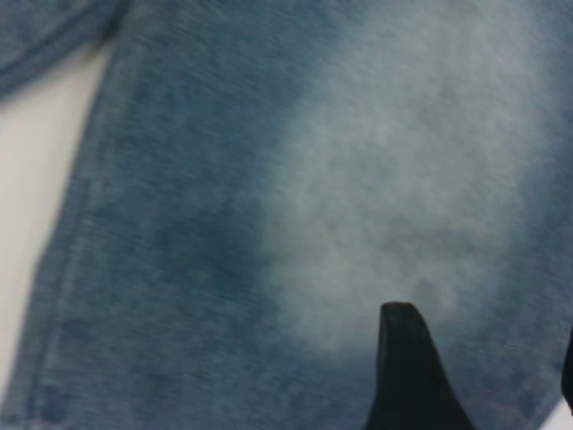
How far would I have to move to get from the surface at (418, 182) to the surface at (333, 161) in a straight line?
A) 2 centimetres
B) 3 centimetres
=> B)
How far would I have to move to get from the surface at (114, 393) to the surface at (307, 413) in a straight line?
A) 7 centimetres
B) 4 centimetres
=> A)
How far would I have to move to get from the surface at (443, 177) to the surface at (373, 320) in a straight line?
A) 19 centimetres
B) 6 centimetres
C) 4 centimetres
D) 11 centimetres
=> B)
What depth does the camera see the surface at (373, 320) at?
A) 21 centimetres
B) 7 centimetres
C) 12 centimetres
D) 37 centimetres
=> A)
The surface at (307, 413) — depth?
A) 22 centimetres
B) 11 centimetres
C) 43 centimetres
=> A)
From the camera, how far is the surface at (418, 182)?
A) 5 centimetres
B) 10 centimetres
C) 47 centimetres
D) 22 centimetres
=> D)
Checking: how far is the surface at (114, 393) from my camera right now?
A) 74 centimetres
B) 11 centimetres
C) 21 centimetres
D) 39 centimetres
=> C)
